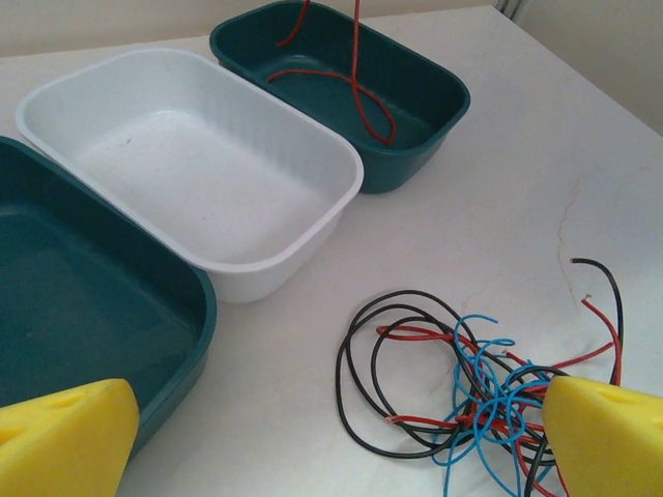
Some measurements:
Estimate the camera's range to the table near (518, 155). I need it in centimeters.

45.6

Estimate the camera's range to the white tub near (300, 243). I need it in centimeters.

26.0

Estimate the camera's range to pixel (462, 458). I need it in centimeters.

26.2

Estimate the camera's range to pixel (205, 300). I need it in centimeters.

22.9

Estimate the camera's range to pixel (474, 402). I need it in centimeters.

26.8

Estimate the camera's range to pixel (78, 275). I need it in centimeters.

29.1

